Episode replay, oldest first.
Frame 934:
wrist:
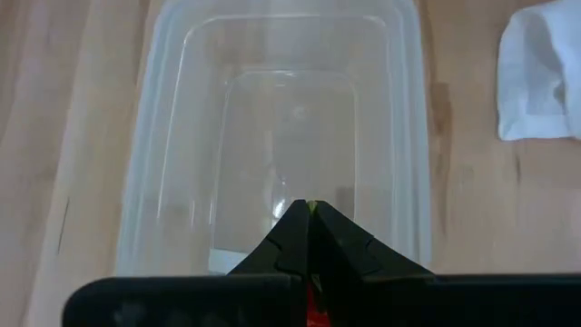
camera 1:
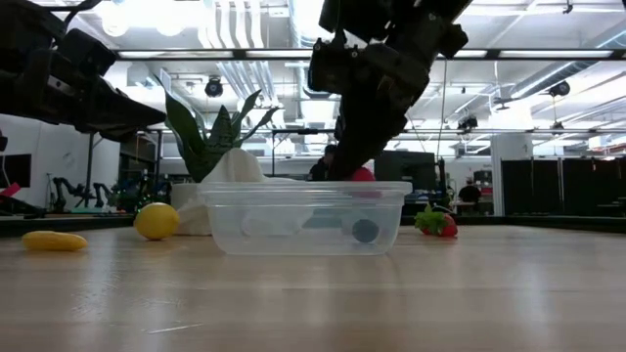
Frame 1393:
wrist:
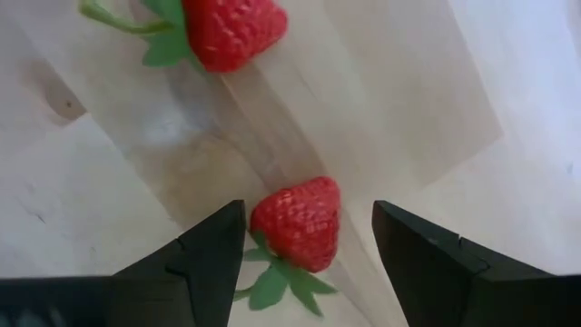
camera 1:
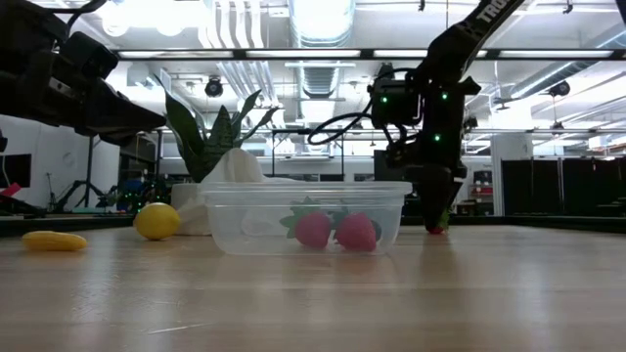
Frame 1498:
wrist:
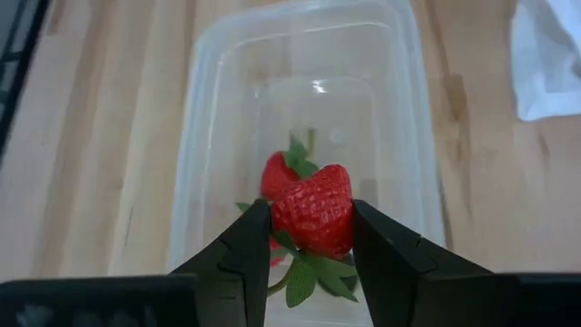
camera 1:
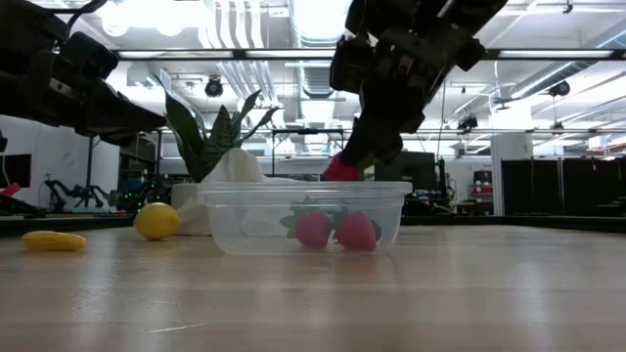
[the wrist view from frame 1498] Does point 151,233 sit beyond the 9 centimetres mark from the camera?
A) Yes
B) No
A)
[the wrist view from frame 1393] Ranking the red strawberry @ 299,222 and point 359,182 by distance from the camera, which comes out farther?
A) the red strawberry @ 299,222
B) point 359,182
B)
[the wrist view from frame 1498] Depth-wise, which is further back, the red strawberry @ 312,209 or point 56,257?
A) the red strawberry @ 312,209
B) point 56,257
B)
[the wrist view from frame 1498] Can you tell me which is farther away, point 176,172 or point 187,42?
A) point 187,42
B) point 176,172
A)
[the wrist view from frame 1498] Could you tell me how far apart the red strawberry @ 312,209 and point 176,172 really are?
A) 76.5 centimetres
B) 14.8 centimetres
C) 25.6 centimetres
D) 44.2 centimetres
B)
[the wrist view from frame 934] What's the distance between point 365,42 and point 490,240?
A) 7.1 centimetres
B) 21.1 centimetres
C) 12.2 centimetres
C)
